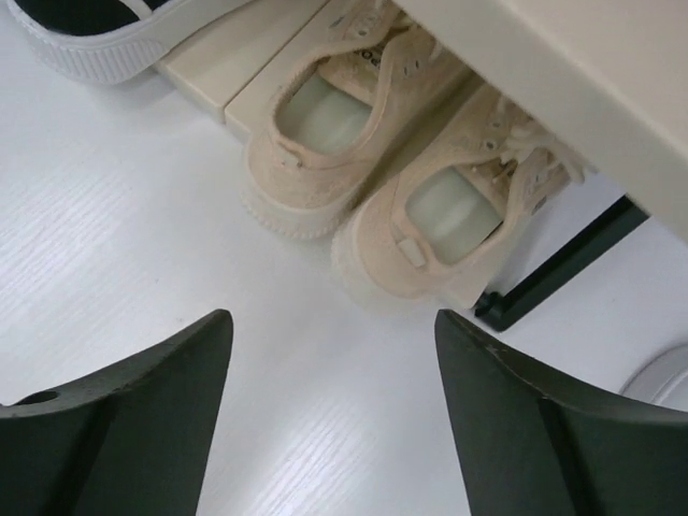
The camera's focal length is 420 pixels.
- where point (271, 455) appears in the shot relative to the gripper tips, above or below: Below
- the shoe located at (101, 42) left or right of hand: Left
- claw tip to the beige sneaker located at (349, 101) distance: 17.2 centimetres
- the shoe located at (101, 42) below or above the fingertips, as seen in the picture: Above
